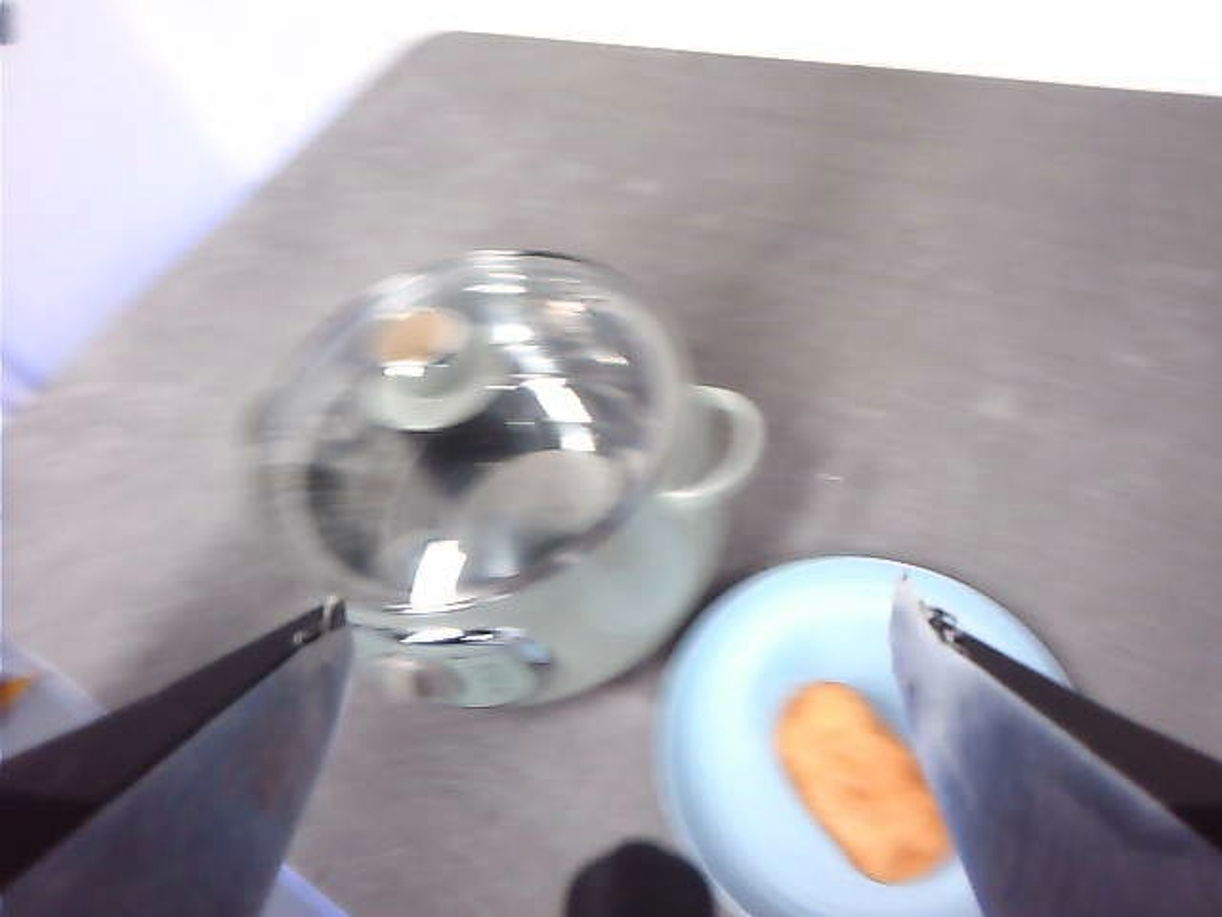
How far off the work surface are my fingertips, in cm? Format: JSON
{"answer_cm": 33.9}

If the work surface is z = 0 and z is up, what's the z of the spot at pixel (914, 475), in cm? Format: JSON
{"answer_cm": 0.0}

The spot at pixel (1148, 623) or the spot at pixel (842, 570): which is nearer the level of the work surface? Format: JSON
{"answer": "spot at pixel (1148, 623)"}

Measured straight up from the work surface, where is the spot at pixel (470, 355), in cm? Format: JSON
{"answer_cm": 16.7}

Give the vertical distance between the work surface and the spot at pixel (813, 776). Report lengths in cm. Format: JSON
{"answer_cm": 5.1}

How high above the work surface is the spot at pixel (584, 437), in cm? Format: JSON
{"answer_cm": 2.7}

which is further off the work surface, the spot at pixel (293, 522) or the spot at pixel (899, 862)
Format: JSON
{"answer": "spot at pixel (293, 522)"}

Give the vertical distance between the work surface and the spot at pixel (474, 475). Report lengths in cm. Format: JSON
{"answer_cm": 2.2}

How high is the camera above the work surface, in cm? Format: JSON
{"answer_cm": 45.8}

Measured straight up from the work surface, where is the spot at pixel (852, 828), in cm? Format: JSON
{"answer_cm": 4.9}

